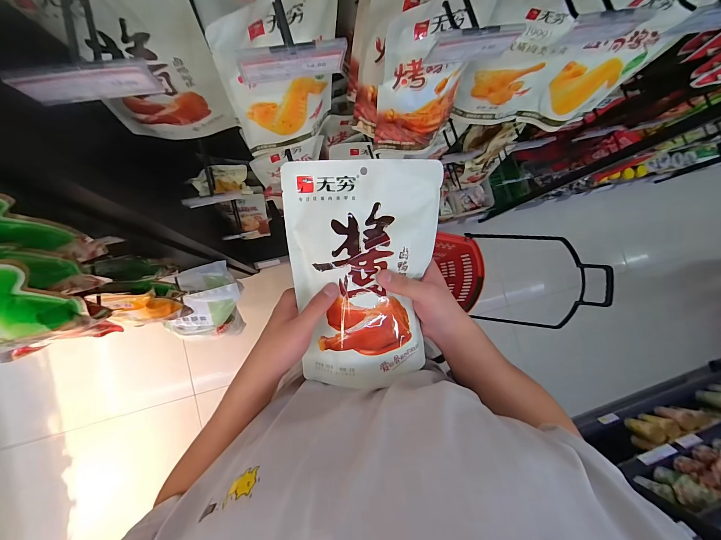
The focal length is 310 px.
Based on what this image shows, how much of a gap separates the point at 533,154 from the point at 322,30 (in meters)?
1.454

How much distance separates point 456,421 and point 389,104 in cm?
43.3

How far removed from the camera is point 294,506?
207 mm

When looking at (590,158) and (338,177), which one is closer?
(338,177)

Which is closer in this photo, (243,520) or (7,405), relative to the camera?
(243,520)

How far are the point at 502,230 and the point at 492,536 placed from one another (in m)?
1.678

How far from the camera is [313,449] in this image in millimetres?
250

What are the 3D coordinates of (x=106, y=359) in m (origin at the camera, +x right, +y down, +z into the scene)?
(-1.221, 0.433, 1.475)

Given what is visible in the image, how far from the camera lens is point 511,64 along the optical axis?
49.8 centimetres

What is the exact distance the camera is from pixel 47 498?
1.323m

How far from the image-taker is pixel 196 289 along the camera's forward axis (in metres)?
0.897

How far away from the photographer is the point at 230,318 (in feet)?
3.193

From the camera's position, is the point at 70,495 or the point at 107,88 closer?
the point at 107,88

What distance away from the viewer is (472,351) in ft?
1.220

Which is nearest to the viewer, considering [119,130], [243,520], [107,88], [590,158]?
[243,520]

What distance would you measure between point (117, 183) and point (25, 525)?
71.20 inches

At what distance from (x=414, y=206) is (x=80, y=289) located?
44.4cm

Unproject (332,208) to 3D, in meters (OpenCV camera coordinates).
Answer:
(-0.030, -0.066, 0.327)

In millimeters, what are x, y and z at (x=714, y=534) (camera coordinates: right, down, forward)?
(1182, 884, 1022)

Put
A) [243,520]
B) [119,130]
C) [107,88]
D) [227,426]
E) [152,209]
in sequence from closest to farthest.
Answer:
[243,520], [107,88], [227,426], [119,130], [152,209]

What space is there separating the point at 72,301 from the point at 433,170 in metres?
0.430

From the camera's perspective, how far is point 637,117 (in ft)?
3.661

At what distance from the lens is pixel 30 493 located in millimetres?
1324
